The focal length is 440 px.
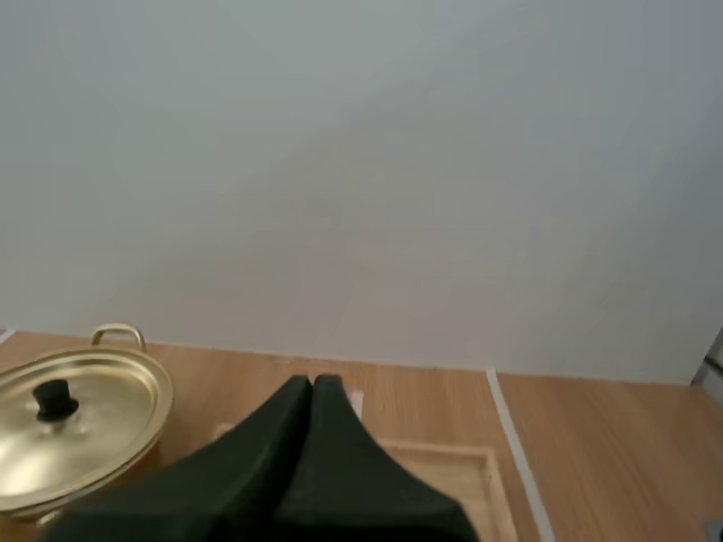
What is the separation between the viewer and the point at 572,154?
1.366 feet

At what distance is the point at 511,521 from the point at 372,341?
0.252 m

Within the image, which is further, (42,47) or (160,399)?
(42,47)

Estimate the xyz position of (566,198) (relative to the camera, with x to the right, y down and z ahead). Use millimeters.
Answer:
(203, -78, 438)

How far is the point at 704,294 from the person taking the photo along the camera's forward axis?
19.13 inches

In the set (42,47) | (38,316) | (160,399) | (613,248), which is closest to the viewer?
(160,399)

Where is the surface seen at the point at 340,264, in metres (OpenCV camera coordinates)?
(-0.026, -0.012, 0.489)

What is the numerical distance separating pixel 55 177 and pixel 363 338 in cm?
37.8

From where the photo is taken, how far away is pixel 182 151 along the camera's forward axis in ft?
1.426

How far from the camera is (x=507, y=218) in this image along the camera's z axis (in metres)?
0.452

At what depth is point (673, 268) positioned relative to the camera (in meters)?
0.472

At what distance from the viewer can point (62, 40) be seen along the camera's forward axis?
0.390 metres

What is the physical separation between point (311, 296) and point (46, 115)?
1.048 feet

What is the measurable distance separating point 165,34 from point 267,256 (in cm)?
23.0

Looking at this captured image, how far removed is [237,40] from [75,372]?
13.01 inches

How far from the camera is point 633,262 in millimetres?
471

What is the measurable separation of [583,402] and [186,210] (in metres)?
0.498

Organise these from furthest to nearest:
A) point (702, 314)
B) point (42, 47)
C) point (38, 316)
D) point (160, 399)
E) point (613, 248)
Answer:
1. point (38, 316)
2. point (702, 314)
3. point (613, 248)
4. point (42, 47)
5. point (160, 399)

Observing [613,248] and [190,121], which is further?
[613,248]

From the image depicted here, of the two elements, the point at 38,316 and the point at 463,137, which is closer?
the point at 463,137

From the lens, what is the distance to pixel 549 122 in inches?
15.87

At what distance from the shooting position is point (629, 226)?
17.73 inches

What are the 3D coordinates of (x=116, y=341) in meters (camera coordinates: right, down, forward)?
(-0.315, 0.084, 0.553)
